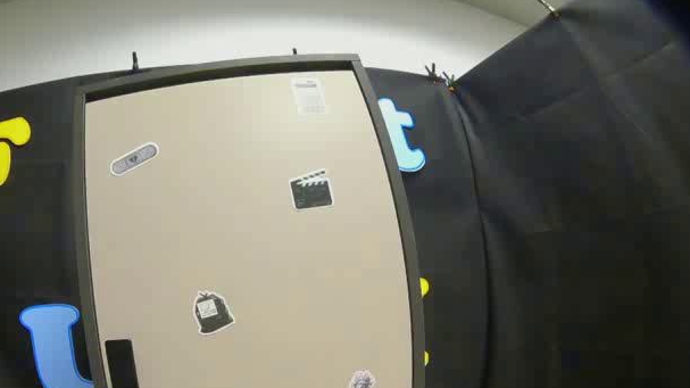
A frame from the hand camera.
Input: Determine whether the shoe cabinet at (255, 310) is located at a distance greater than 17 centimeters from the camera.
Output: yes
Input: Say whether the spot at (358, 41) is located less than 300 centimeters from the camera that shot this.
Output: yes
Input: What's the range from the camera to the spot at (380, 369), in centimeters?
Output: 35.5 centimeters
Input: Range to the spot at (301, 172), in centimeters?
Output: 40.3 centimeters
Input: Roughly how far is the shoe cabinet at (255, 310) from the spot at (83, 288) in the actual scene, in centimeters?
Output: 18.8 centimeters
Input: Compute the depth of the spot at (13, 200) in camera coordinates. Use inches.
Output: 24.4 inches
